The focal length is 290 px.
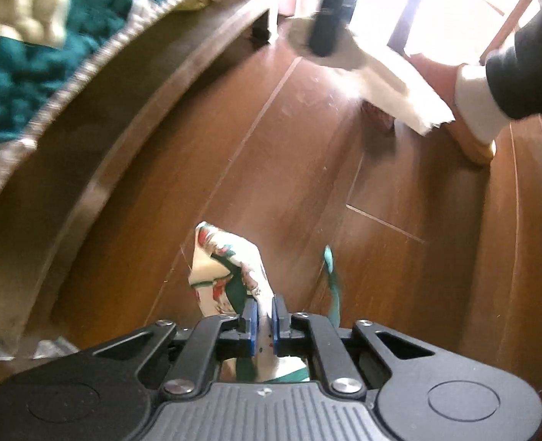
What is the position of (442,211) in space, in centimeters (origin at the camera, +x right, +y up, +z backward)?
(22.6, 1.5, -32.9)

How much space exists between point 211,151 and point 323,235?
6.64 inches

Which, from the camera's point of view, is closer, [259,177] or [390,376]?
[390,376]

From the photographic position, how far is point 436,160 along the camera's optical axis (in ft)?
1.175

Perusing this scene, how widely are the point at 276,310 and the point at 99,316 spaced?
259 mm

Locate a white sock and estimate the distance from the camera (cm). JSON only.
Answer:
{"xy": [477, 101], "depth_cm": 31.0}

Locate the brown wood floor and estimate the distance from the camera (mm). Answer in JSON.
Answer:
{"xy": [400, 177], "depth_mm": 344}

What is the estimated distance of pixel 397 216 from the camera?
1.061 feet

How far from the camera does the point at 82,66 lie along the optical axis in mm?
121

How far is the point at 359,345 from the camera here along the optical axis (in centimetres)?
8.2

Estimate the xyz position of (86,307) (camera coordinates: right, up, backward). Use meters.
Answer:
(-0.214, -0.098, -0.271)

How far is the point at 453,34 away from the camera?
528 mm

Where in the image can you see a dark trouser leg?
(534, 70)

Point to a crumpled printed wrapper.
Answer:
(229, 269)

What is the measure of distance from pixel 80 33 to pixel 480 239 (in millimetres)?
461

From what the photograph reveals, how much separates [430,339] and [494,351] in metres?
0.120

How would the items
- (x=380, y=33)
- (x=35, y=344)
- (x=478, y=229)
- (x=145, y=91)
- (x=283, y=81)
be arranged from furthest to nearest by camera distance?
1. (x=380, y=33)
2. (x=283, y=81)
3. (x=478, y=229)
4. (x=145, y=91)
5. (x=35, y=344)

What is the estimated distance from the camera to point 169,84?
0.247 metres

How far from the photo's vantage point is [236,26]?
0.302m

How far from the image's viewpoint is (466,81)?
1.027 ft

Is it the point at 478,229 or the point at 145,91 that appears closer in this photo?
the point at 145,91
